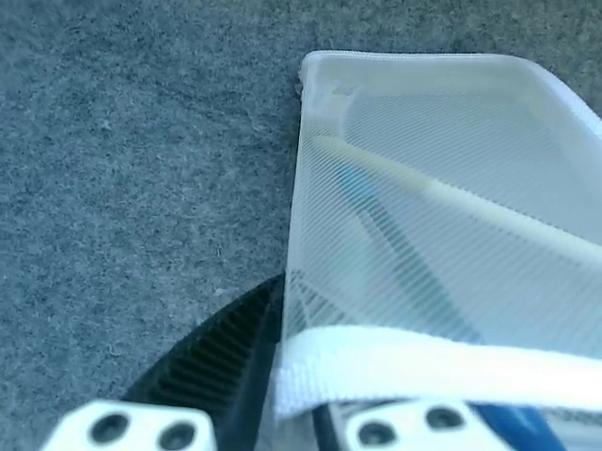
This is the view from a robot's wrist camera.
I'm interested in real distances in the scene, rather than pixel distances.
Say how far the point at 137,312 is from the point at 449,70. 0.226 m.
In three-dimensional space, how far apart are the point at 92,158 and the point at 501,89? 0.241 m.
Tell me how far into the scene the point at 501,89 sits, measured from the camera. 0.246 m.
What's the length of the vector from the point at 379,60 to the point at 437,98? 0.040 m.
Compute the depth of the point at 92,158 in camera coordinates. 0.251 m.
